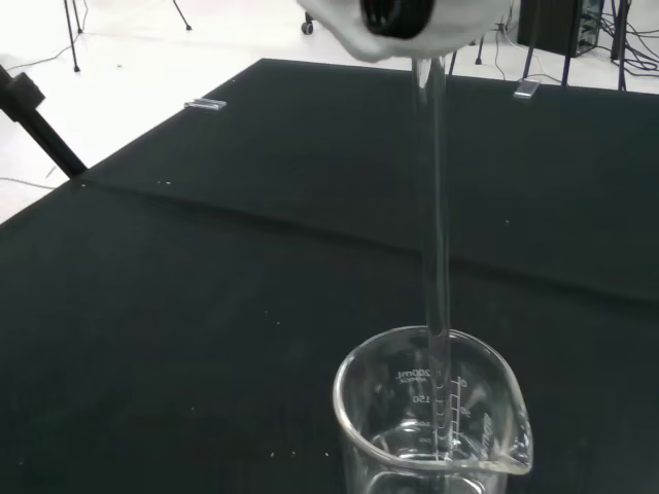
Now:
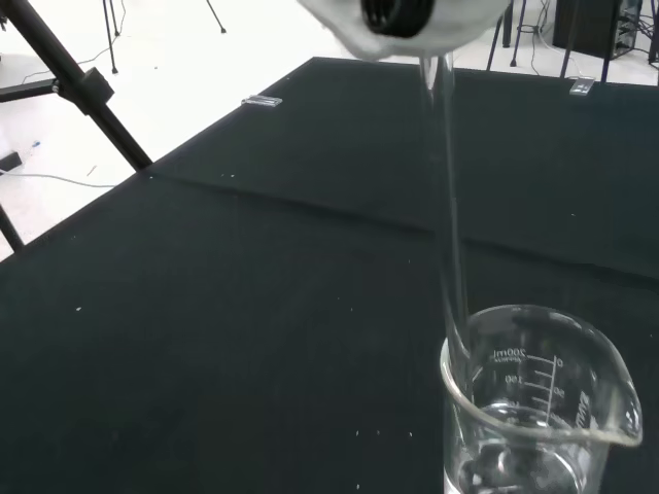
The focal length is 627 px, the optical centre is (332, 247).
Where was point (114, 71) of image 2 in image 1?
[76, 69]
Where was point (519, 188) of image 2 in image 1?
[456, 194]
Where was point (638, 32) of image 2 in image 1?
[601, 30]
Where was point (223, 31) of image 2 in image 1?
[190, 29]
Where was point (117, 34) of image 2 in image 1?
[80, 31]
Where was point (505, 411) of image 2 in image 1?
[412, 430]
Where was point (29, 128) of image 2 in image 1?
out of view
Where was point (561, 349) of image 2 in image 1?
[464, 369]
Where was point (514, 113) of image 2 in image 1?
[456, 117]
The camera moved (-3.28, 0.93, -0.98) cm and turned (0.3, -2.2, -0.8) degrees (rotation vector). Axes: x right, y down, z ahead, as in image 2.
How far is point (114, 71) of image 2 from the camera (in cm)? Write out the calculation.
Same point in image 1: (76, 69)
Lens distortion: small
Without the rotation = (76, 69) rotated by (-0.3, 2.2, 0.8) degrees = (106, 72)
Parallax in x = 106 − 114 = -8 px, too small to triangulate
Estimated depth ≈ 309.1 cm
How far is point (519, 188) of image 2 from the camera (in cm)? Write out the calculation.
Same point in image 1: (456, 194)
Lens distortion: small
Without the rotation = (456, 194) rotated by (-0.3, 2.2, 0.8) degrees = (482, 199)
Parallax in x = 482 − 519 = -37 px
Pixels from centre = 482 − 332 = 150 px
Depth = (focal length × move right − pixels from centre × move ahead) ÷ parallax = (627 × (-3.28) − 150 × (-0.98)) ÷ (-37) = (-2056.56 − (-147)) ÷ (-37) = -1909.56 ÷ (-37) = 51.6 cm
